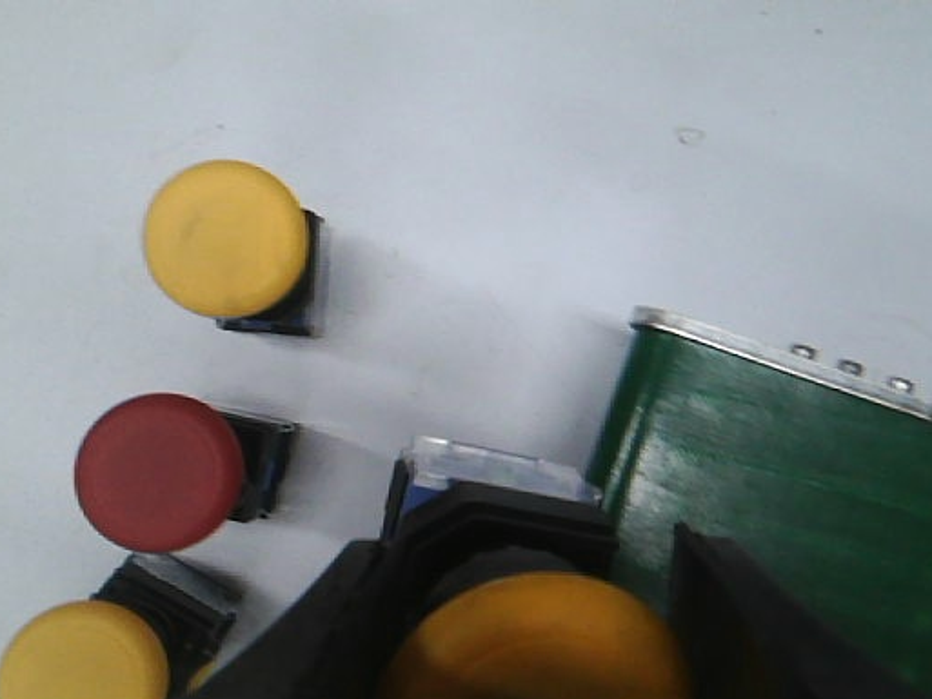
Query: If I add a logo on one half, which half keeps it off the yellow button near (228, 235), right or left?
Result: right
Query: Would the yellow button near (228, 235) mostly fit inside a crop of the image's left half?
Result: yes
